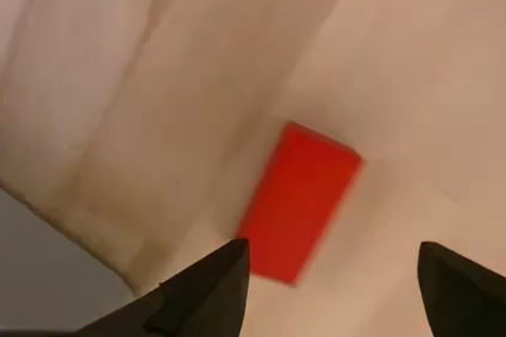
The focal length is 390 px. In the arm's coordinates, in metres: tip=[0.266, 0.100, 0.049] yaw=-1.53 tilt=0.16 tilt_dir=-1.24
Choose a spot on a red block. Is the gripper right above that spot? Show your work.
Red block: at (313, 167)
Going straight down, the gripper lands at: (306, 201)
Offset right in the image ≈ 0.003 m
Offset up in the image ≈ 0.014 m
Image right, in the arm's axes = (cos(yaw), sin(yaw)) = (cos(-1.53), sin(-1.53)) = (0.041, -0.999)
Image up, in the arm's axes = (-sin(yaw), cos(yaw)) = (0.999, 0.041)
Move = offset right * image right + offset up * image up = 0.003 * (0.041, -0.999) + 0.014 * (0.999, 0.041) = (0.014, -0.002) m
New position = tip + move = (0.266, 0.100) + (0.014, -0.002) = (0.280, 0.098) m
Length of the move = sqrt(0.014^2 + (-0.002)^2) = 0.014 m
Lined up (within 0.02 m)? 0.014 < 0.02, so yes
